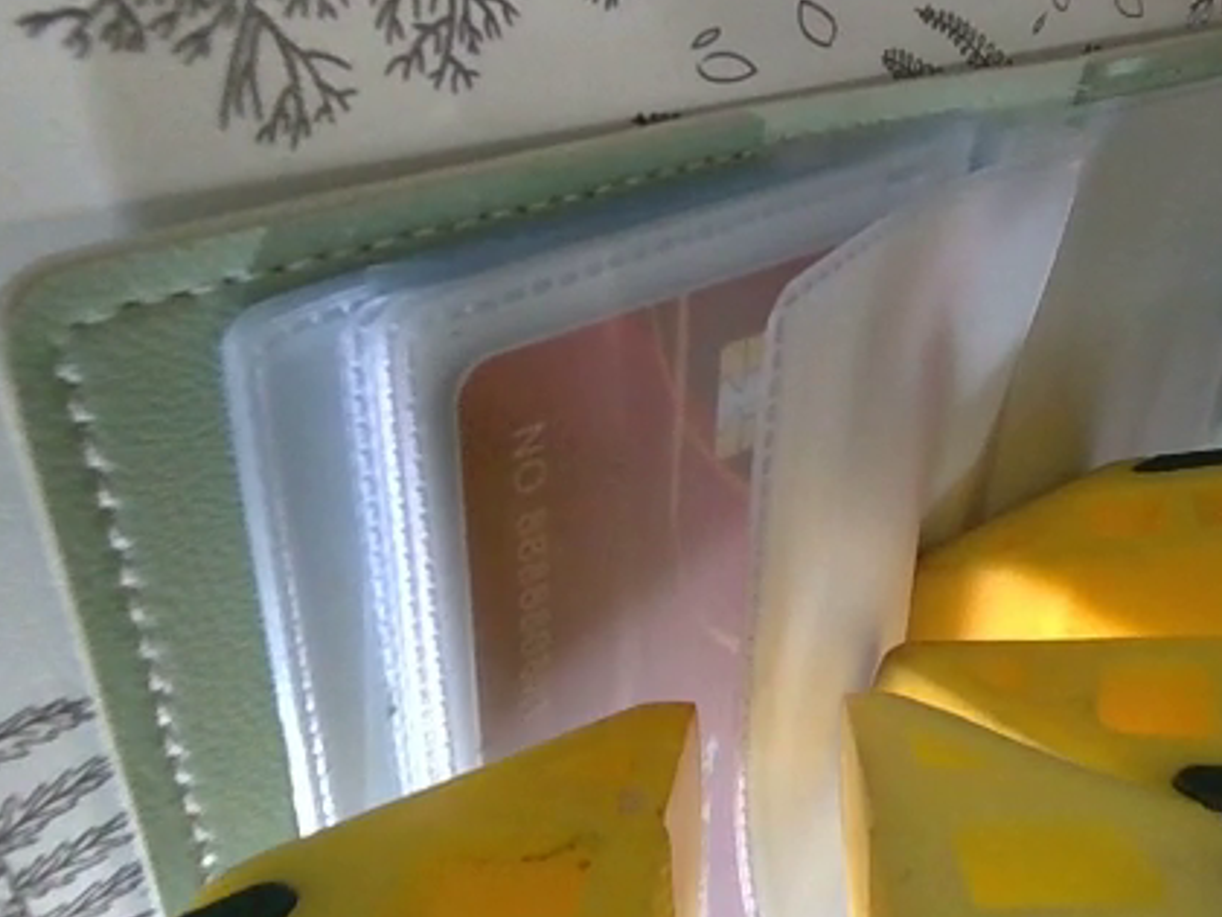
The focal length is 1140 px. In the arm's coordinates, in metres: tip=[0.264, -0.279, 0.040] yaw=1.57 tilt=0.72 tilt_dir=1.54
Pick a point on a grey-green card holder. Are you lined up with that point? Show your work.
Grey-green card holder: pixel (106, 516)
Where the gripper would land, going straight down: (649, 647)
Gap right in the picture ≈ -0.038 m
Gap up in the picture ≈ 0.029 m
Picture right, in the arm's axes = (cos(yaw), sin(yaw)) = (cos(1.57), sin(1.57)) = (0.001, 1.000)
Picture up, in the arm's axes = (-sin(yaw), cos(yaw)) = (-1.000, 0.001)
Move = gap right · picture right + gap up · picture up = -0.038 · (0.001, 1.000) + 0.029 · (-1.000, 0.001) = (-0.029, -0.038) m
Target = tip + move = (0.264, -0.279) + (-0.029, -0.038) = (0.235, -0.317) m
Length of the move = √((-0.029)² + (-0.038)²) = 0.048 m
Lined up (within 0.02 m)? 0.048 ≥ 0.02, so no
